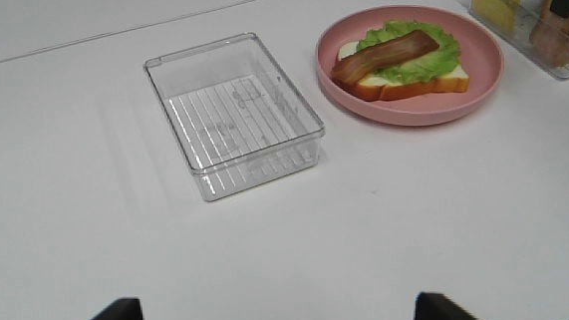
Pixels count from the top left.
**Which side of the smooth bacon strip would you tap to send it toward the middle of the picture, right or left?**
right

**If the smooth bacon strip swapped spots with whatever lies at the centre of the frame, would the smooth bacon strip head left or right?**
left

